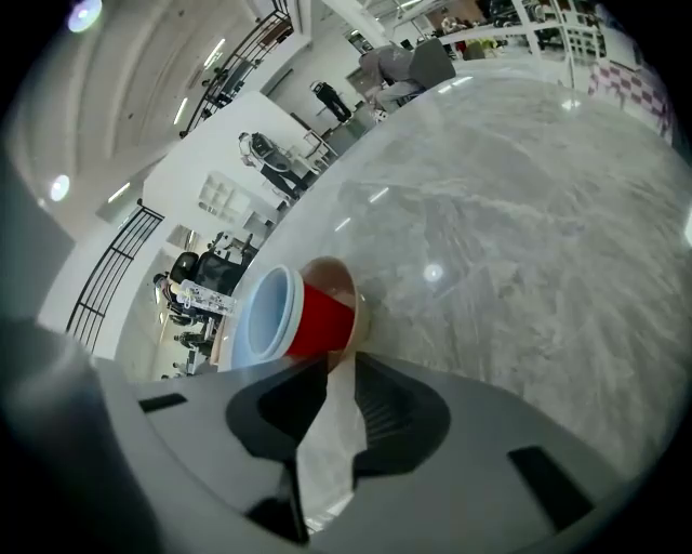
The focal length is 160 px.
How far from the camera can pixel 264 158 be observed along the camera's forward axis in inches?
86.06

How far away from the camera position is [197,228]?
334.6cm

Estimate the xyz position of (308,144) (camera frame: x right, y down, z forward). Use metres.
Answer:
(-0.696, -2.500, 2.677)

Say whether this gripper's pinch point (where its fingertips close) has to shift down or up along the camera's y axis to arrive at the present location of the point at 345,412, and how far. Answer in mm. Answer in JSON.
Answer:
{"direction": "down", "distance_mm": 86}

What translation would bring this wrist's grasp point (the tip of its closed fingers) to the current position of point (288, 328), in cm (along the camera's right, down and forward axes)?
(-3.4, -1.2, 0.6)

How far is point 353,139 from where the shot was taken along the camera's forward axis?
2.574m

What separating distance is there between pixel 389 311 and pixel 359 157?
335 millimetres

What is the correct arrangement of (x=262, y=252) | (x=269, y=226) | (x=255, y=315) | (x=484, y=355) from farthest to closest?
(x=269, y=226) → (x=262, y=252) → (x=255, y=315) → (x=484, y=355)

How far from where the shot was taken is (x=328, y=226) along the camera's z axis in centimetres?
28.3

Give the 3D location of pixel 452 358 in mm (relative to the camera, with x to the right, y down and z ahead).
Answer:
(77, 62, 96)

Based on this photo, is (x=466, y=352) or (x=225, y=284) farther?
(x=225, y=284)

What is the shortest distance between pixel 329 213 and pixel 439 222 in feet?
0.686

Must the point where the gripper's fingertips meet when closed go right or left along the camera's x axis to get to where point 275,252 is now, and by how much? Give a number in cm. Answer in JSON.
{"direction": "left", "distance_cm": 18.6}

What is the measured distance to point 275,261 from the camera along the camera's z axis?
1.341ft

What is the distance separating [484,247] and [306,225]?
327 mm

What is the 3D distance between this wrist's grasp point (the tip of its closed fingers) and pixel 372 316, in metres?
0.062

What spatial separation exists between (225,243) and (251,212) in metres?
1.076

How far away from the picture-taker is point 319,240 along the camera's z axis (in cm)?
28.6

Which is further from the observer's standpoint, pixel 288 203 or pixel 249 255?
pixel 249 255

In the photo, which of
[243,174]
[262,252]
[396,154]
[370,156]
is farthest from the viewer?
[243,174]

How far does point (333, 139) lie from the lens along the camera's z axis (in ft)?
11.381

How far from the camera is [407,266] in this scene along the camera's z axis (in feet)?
0.497

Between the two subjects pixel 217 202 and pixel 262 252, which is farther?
pixel 217 202

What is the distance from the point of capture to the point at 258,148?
7.009 feet

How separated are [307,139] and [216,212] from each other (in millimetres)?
2700

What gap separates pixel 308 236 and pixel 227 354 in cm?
50.9

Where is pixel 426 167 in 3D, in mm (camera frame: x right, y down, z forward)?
(106, -136, 177)
